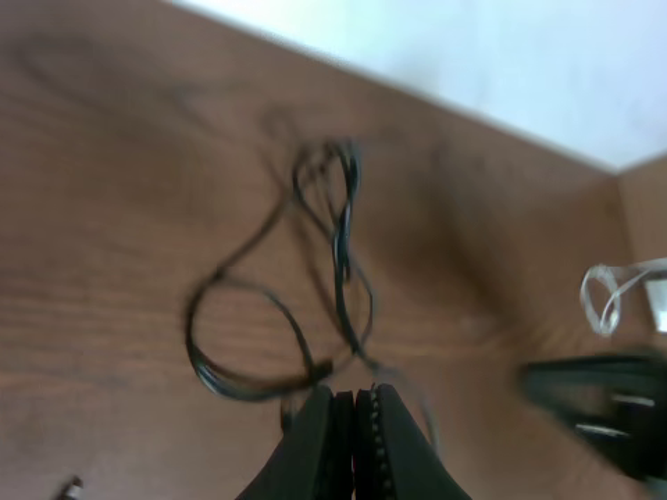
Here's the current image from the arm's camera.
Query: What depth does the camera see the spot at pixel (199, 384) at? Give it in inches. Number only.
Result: 14.2
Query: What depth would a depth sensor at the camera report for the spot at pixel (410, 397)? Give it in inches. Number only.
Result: 18.7
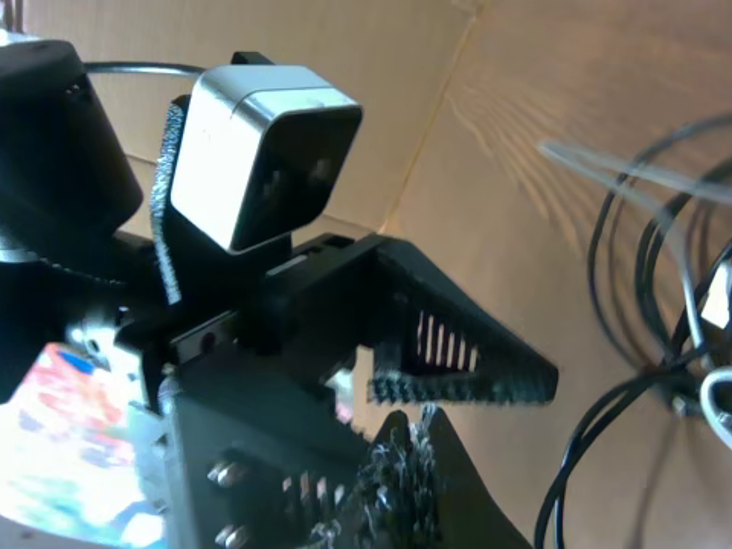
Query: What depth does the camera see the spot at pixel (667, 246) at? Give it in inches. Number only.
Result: 10.2
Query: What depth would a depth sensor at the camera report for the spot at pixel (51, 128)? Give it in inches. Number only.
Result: 6.1
